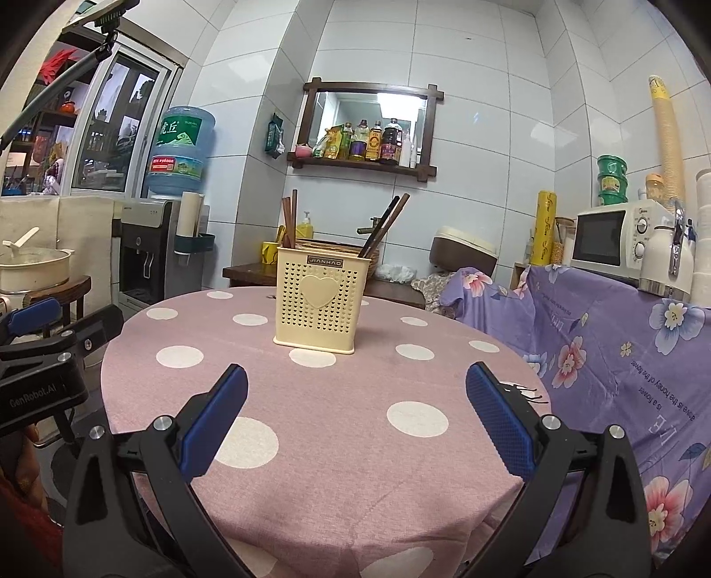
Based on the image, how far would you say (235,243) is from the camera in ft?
3.554

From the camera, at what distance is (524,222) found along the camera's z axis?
122.2 cm

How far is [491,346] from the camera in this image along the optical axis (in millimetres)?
546

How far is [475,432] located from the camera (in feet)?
0.835

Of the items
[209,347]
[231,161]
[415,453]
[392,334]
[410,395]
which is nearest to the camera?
[415,453]

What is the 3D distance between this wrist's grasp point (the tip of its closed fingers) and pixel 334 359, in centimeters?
28.6

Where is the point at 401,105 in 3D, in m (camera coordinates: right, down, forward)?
(0.245, -0.989, 1.236)

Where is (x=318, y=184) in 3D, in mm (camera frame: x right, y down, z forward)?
(-204, -544, 1374)

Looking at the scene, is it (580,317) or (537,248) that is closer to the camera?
(580,317)

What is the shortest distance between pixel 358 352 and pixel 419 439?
0.216 metres

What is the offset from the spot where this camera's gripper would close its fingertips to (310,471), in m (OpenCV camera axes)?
(-0.039, 0.113, 0.054)

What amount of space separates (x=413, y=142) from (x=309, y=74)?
791 mm

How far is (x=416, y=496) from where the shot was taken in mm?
167

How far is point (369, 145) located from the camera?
1220 mm

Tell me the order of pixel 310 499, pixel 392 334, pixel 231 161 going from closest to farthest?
pixel 310 499
pixel 392 334
pixel 231 161

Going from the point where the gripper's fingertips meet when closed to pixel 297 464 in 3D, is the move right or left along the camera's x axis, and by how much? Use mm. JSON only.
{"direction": "left", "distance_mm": 51}

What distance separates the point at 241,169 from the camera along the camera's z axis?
3.329 ft

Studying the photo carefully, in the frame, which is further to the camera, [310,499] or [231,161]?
[231,161]

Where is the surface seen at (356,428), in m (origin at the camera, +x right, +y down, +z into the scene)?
(0.000, 0.143, 0.252)

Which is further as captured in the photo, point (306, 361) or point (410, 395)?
point (306, 361)

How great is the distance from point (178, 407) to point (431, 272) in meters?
1.277

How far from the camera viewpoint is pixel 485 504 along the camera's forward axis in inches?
6.03

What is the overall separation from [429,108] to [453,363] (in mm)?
1311

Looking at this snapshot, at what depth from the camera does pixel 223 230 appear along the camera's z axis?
106.7 cm

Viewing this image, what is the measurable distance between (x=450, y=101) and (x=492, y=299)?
1105 millimetres

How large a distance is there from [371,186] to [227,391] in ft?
4.481

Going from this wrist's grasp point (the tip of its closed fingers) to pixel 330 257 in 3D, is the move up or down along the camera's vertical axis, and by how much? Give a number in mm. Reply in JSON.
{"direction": "up", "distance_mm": 80}
